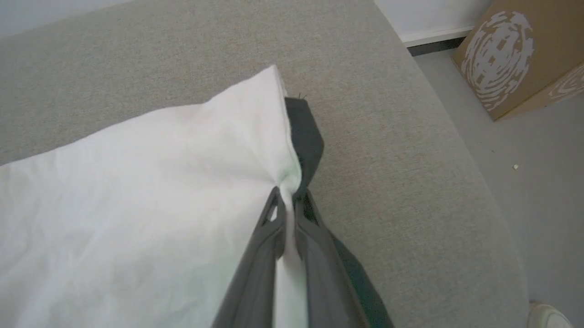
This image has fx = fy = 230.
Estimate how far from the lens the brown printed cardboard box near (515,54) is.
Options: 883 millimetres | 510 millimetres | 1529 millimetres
510 millimetres
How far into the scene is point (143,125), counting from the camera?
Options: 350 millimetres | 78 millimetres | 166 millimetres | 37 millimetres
166 millimetres
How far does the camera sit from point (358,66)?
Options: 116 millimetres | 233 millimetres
233 millimetres
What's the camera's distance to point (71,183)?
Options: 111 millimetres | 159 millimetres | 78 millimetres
159 millimetres
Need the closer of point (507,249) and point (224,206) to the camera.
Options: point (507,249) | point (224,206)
point (224,206)
